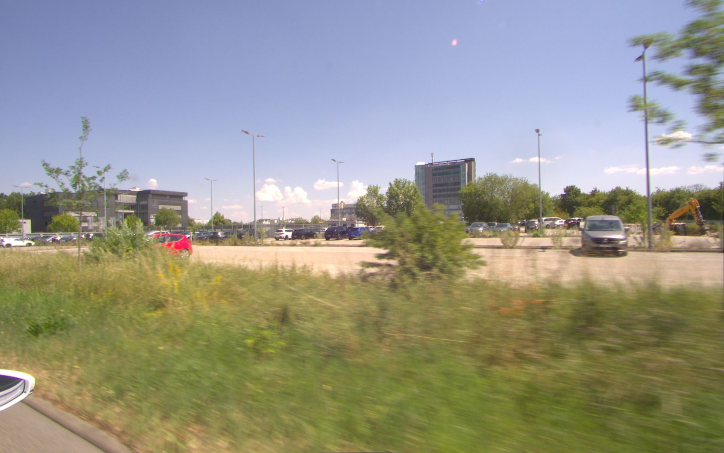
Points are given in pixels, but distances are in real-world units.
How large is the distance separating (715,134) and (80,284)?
1118 cm

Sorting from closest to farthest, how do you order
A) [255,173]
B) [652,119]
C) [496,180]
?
[652,119], [255,173], [496,180]

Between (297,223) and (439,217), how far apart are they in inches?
2428

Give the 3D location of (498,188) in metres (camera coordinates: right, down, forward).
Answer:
(19.88, -6.23, 54.07)

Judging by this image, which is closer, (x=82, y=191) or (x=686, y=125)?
(x=686, y=125)

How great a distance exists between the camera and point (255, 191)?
115 feet

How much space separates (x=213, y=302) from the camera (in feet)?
20.2

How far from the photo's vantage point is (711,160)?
12.2 feet

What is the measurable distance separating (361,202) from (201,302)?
205 ft

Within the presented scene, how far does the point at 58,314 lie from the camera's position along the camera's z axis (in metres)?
5.89

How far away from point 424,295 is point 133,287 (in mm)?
5718

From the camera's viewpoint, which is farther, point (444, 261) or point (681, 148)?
point (444, 261)

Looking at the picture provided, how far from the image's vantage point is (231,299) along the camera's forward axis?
6102 millimetres

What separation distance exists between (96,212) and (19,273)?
8.73 ft

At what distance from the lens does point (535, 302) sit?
16.8 ft

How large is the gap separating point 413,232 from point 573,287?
309cm

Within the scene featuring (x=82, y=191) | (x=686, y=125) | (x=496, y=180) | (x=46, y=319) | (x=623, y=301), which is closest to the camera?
(x=686, y=125)

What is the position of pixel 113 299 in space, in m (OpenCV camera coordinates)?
(-4.66, 1.19, 6.93)

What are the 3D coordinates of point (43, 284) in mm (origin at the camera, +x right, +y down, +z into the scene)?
(-8176, 1249, 9479)

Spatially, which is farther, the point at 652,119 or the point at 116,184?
the point at 116,184

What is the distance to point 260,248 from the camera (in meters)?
29.2

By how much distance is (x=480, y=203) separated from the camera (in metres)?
55.1

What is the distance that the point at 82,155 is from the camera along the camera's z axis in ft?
38.6
